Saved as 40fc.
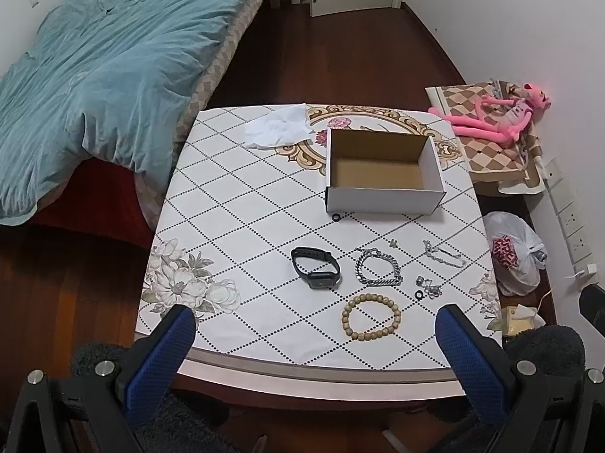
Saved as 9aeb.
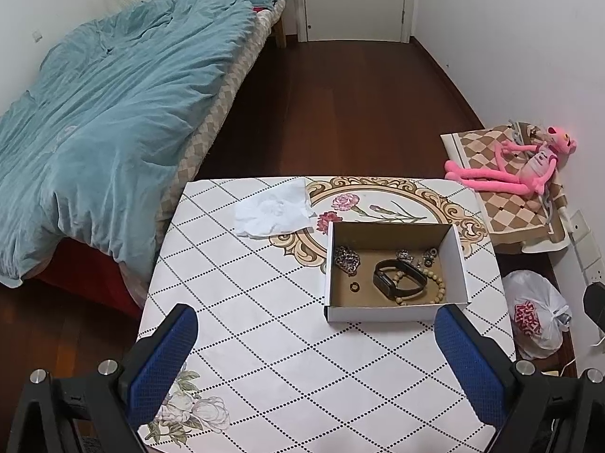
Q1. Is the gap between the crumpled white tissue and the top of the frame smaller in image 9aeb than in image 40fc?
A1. no

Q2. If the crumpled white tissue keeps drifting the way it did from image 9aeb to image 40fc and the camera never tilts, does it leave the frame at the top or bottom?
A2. top

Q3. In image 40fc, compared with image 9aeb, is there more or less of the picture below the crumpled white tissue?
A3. more

